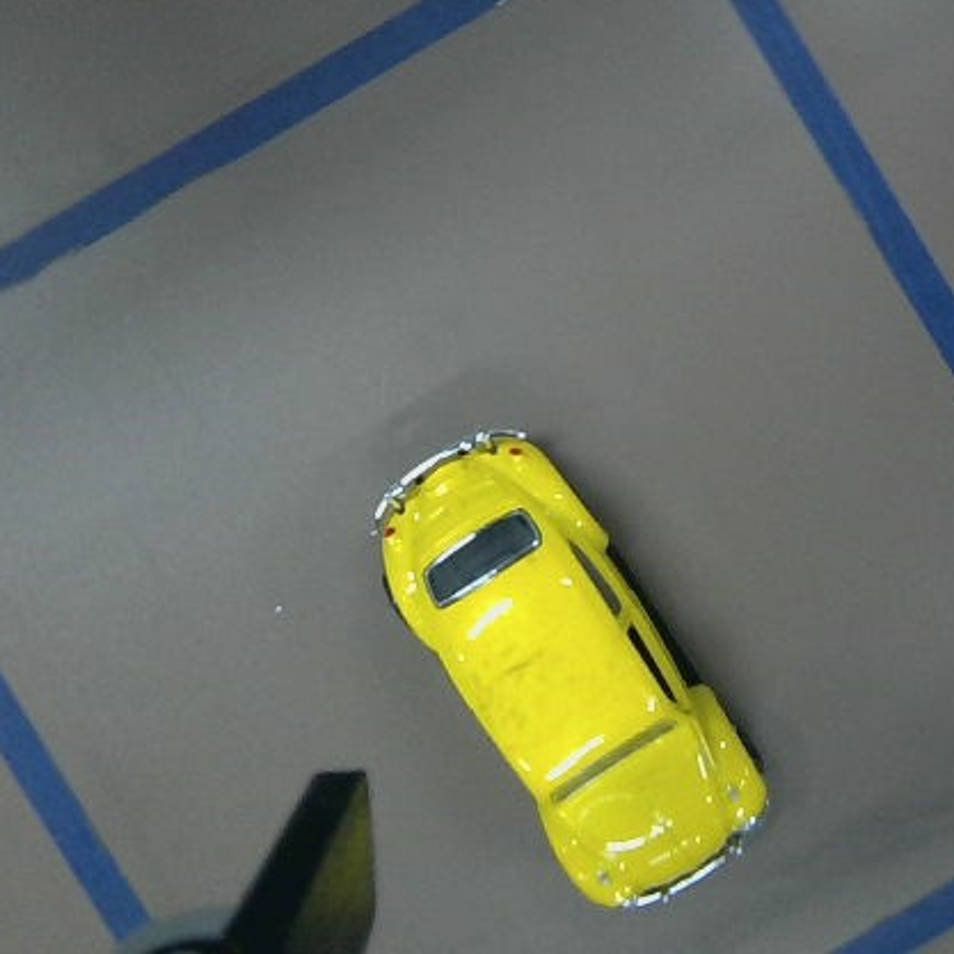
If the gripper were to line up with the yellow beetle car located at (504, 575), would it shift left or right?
Left
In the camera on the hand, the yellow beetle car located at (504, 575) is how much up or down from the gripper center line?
17 millimetres up
